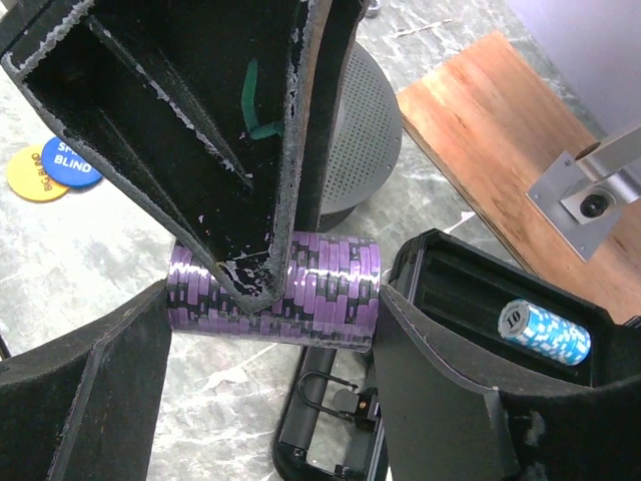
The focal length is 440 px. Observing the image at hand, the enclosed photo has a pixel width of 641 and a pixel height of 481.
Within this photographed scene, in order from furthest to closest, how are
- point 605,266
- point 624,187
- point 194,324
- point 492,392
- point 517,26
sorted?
point 517,26, point 605,266, point 624,187, point 194,324, point 492,392

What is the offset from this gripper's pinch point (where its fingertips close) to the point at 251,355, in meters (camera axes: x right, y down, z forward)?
(-0.039, 0.074, 0.197)

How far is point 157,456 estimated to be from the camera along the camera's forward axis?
0.982 ft

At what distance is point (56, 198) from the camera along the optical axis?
327 mm

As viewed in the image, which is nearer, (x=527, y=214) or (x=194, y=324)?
(x=194, y=324)

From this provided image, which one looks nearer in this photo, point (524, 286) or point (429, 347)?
point (429, 347)

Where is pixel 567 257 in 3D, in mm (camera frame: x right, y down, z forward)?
(265, 18, 486)

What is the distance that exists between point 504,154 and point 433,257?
187 mm

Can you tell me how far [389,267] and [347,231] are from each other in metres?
0.05

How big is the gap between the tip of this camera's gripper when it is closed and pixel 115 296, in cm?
22.4

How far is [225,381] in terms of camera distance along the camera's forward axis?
332 mm

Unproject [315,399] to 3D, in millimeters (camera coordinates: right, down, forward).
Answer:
(-4, 120, 330)

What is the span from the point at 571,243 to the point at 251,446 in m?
0.40

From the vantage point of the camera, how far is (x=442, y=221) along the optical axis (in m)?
0.46

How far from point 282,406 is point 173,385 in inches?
3.39

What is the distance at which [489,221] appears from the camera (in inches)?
18.61

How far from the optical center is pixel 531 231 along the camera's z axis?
0.48 metres

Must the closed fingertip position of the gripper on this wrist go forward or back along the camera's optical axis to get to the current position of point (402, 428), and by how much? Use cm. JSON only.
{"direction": "back", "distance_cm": 4.4}

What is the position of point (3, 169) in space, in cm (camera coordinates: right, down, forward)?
(-24.8, -5.5, 32.0)

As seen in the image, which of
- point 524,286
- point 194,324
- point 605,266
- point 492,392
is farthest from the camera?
point 605,266

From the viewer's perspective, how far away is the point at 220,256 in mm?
113

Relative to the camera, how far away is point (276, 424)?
13.18 inches

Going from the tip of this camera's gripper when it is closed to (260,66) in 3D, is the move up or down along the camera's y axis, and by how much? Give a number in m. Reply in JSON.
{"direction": "up", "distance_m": 0.055}

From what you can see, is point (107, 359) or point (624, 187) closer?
point (107, 359)

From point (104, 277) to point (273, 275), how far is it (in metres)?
0.26

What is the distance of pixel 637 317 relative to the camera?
0.42m

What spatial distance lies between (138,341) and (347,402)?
25.9 centimetres
